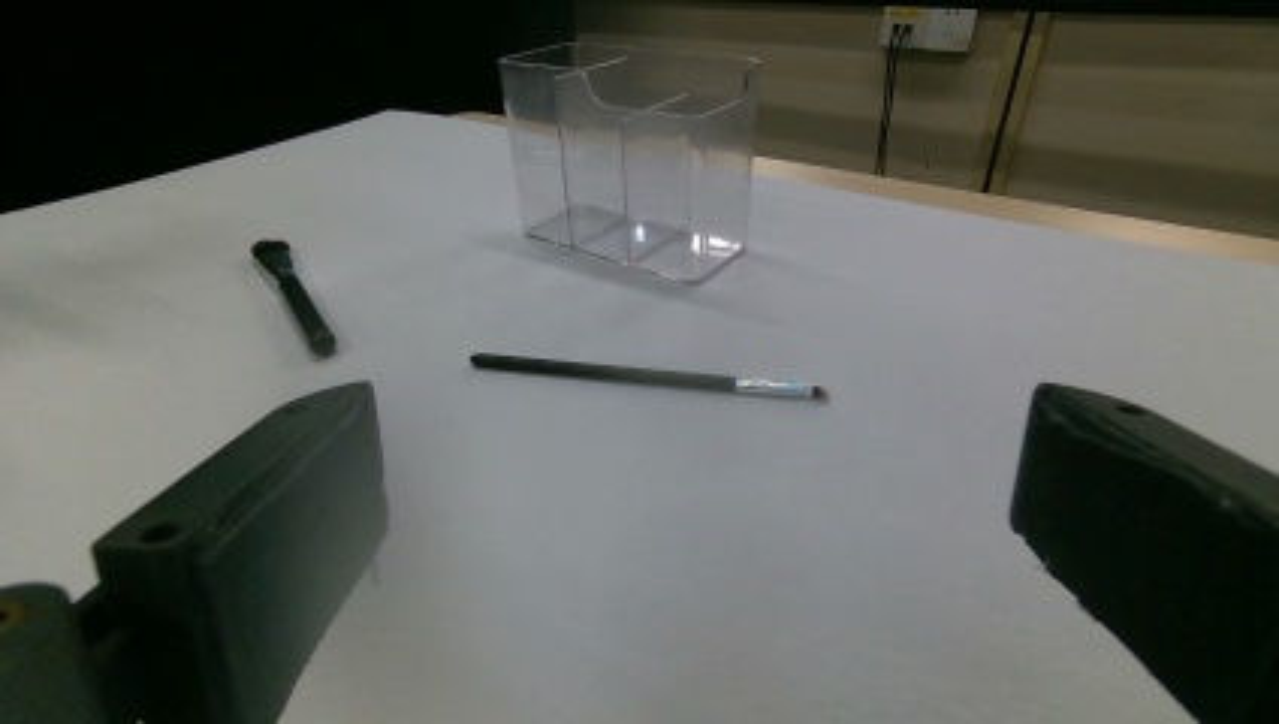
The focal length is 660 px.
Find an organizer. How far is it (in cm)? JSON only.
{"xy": [628, 116], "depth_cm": 30.8}
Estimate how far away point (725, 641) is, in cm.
17.4
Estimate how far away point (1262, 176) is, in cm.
111.1
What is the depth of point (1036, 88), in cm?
123.2
